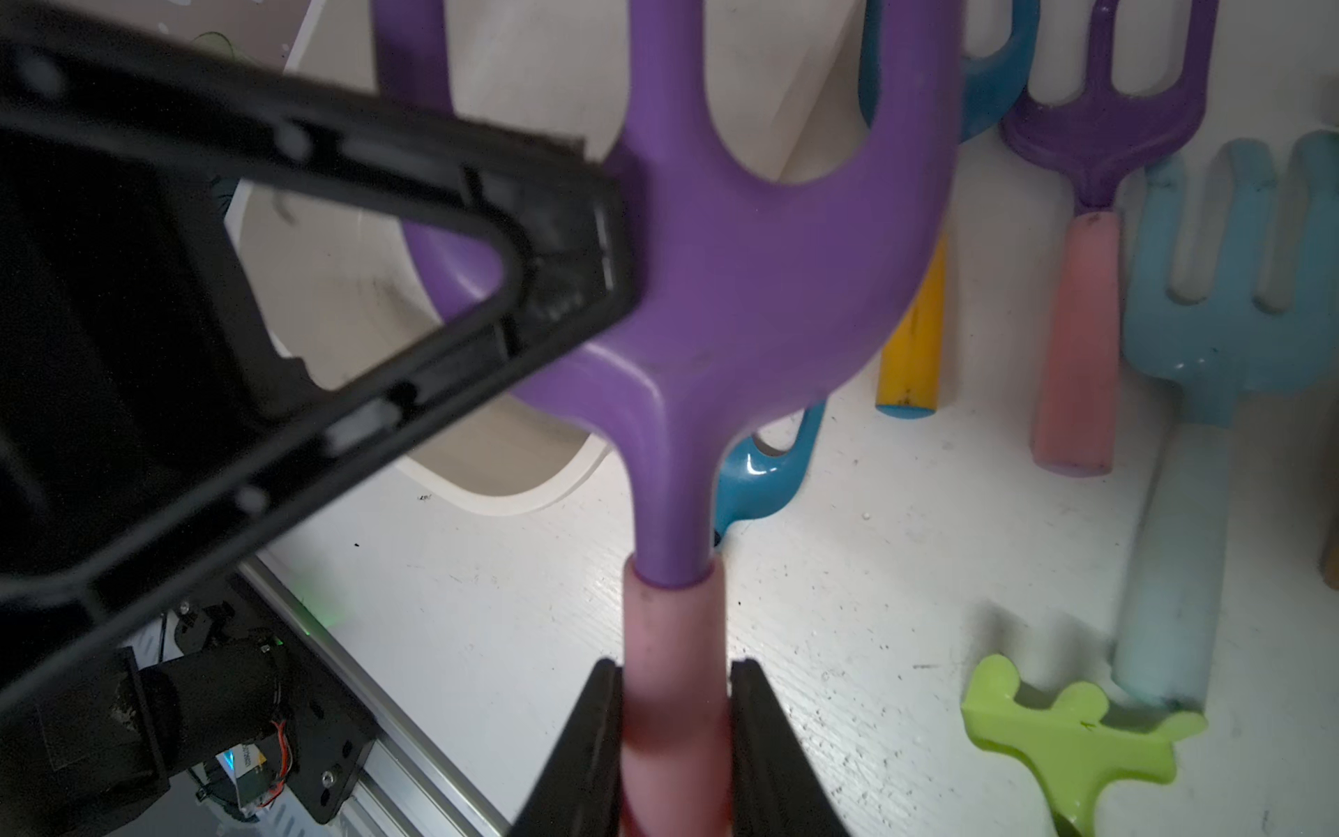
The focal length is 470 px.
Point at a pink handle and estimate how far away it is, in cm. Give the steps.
Position in the image: (1081, 373)
Endpoints: (1071, 475), (1087, 213)
Size in pixels = √((1087 - 1071)² + (475 - 213)²) = 262 px
Actual size ≈ 10.3 cm
Distance = focal length · actual size / size in pixels = 470 · 10.3 / 262 = 18.5 cm
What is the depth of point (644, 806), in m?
0.07
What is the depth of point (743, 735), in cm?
7.6
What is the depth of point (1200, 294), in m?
0.20
